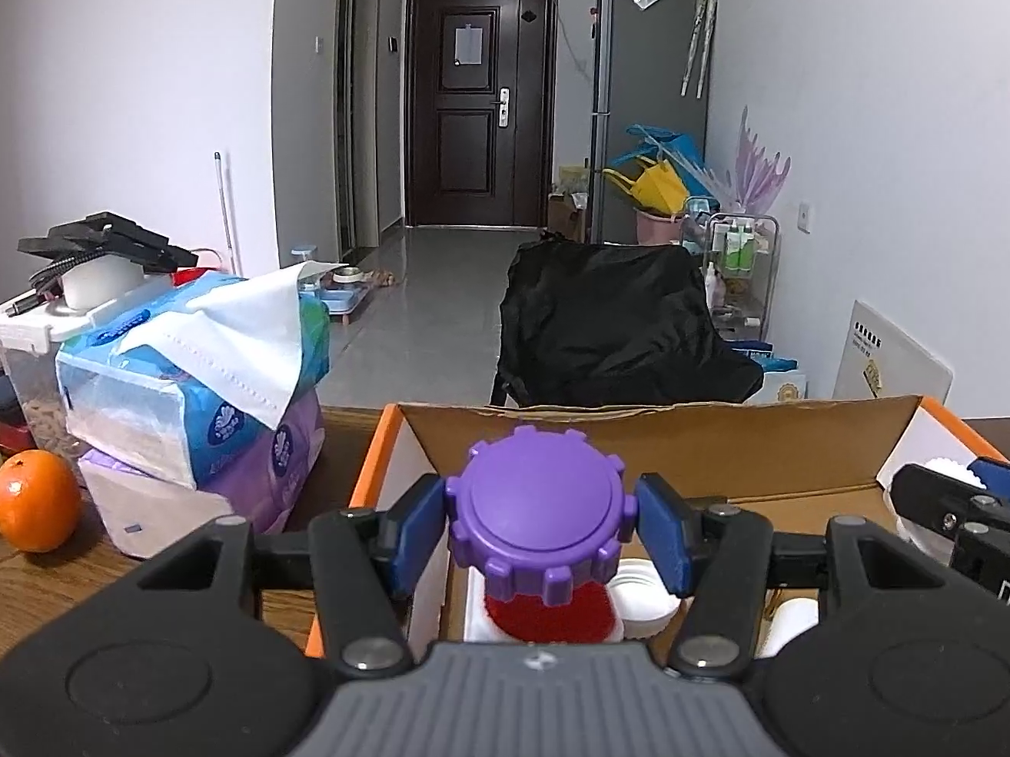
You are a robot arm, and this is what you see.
[request] Depth to the purple cap at column 539, row 506, please.
(a) 428 mm
(b) 138 mm
(c) 78 mm
(d) 243 mm
[reply] (b)
[request] Is the width of the purple cap at column 539, row 506 above 100 mm?
(a) Yes
(b) No
[reply] (b)
